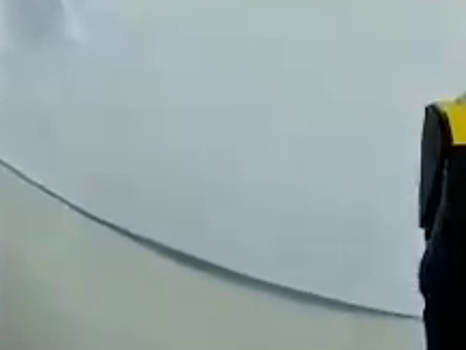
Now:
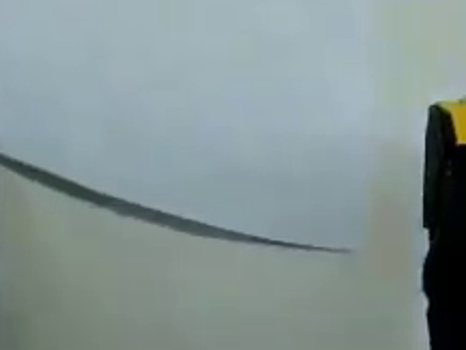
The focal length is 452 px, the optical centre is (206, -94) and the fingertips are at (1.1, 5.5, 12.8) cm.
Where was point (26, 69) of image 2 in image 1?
[164, 157]
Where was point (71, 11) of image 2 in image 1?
[208, 102]
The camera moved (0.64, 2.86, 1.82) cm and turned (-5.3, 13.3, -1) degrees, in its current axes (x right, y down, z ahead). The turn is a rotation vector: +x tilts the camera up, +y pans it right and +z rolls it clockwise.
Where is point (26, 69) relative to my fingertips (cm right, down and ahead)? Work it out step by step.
Same point in image 1: (164, 157)
Lens distortion: too large to triangulate
Depth by eye ≈ 14.5 cm
Right of the camera ≈ -6.4 cm
Down from the camera ≈ 5.8 cm
Offset = (right, down, depth) − fingertips = (-6.4, 5.8, 14.5) − (1.1, 5.5, 12.8) = (-7.5, 0.3, 1.7) cm
Between the fingers? no
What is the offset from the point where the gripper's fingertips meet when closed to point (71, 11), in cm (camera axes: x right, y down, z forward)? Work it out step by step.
Same point in image 1: (208, 102)
Lens distortion: too large to triangulate
Depth by eye ≈ 17.5 cm
Right of the camera ≈ -5.5 cm
Down from the camera ≈ 4.3 cm
Offset = (right, down, depth) − fingertips = (-5.5, 4.3, 17.5) − (1.1, 5.5, 12.8) = (-6.6, -1.2, 4.7) cm
Between the fingers? no
